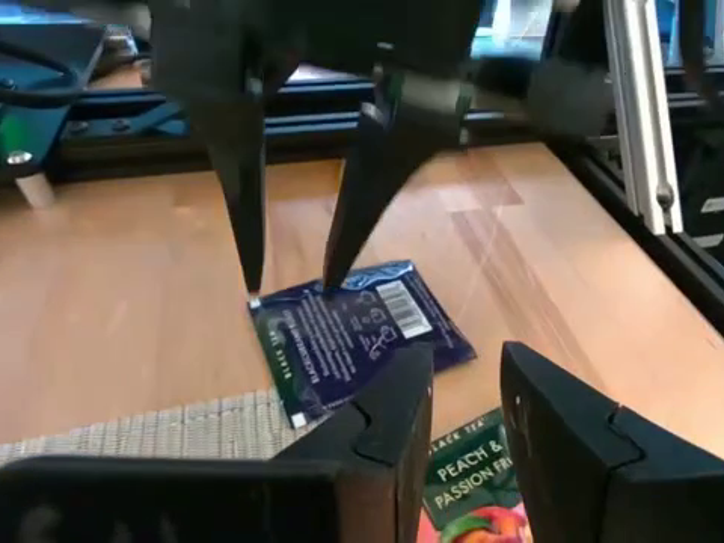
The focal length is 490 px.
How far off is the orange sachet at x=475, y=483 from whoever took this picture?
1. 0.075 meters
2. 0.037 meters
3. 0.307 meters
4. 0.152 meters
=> 4
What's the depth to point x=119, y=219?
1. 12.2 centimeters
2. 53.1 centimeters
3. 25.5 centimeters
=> 3
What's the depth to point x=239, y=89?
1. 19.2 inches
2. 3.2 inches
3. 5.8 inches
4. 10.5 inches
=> 3
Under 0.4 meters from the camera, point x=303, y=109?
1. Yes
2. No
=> 1
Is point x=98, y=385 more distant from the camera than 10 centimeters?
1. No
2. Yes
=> 2
